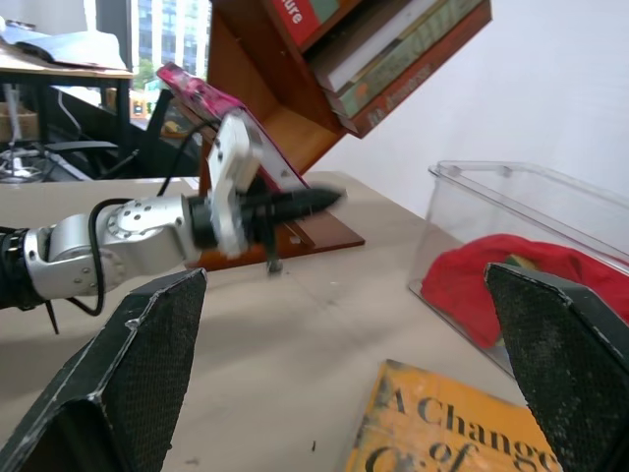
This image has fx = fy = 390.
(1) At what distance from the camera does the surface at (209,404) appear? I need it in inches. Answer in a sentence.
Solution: The surface at (209,404) has a depth from the camera of 12.9 in.
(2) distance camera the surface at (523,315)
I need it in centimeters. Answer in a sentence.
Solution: The camera is separated from the surface at (523,315) by 8.4 cm.
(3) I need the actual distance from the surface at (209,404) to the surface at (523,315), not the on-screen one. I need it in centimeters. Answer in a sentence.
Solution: A straight line from the surface at (209,404) to the surface at (523,315) would be 30.7 cm long.
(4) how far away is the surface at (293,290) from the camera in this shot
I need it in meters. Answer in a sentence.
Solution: Measured from the camera, the surface at (293,290) is 0.498 m away.
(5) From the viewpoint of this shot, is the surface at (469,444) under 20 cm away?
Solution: no
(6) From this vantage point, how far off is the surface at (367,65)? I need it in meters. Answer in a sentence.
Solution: The distance between the lens and the surface at (367,65) is 0.458 m.
